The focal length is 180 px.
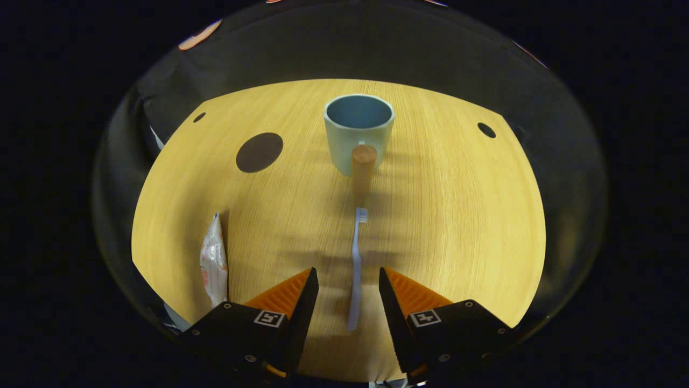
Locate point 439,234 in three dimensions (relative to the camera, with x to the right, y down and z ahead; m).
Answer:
(0.117, 0.050, 0.189)

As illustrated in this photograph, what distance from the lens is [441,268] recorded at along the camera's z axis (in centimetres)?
17.1

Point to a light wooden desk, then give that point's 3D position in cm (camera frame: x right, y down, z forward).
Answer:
(441, 215), at (12.4, 2.5, 19.8)

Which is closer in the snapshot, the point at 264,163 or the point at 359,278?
the point at 359,278

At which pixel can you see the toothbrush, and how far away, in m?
[355, 269], 0.174 m

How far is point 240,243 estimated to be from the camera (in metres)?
0.185

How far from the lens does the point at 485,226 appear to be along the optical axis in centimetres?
19.0

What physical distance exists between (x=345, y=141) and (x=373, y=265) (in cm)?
15.2

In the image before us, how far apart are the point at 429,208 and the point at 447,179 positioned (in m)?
0.065

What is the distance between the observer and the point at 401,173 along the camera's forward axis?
0.224 metres

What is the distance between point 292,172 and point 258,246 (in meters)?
0.119

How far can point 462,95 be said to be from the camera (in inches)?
11.91

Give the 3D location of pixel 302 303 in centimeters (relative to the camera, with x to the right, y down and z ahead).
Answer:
(-2.9, 7.9, 9.3)

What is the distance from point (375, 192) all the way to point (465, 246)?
0.487 feet

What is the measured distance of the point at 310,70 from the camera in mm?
319

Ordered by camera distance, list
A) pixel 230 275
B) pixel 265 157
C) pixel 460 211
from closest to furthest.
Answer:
pixel 230 275 → pixel 460 211 → pixel 265 157

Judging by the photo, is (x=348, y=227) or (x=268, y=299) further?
(x=348, y=227)

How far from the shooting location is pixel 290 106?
11.50 inches

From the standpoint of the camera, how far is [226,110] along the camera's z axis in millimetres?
311
